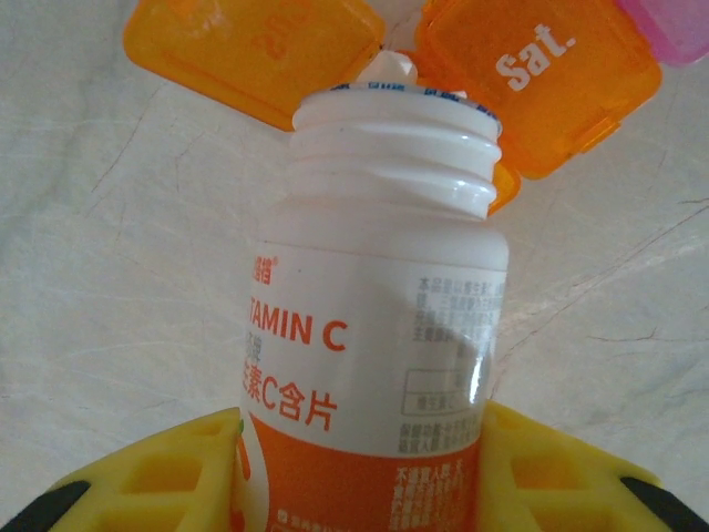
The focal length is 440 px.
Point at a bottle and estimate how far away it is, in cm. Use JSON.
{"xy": [380, 270], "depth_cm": 6.2}
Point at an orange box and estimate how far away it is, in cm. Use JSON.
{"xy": [559, 69], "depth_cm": 7.7}
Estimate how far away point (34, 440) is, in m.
0.199
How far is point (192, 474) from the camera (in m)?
0.067
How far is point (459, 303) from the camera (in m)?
0.066
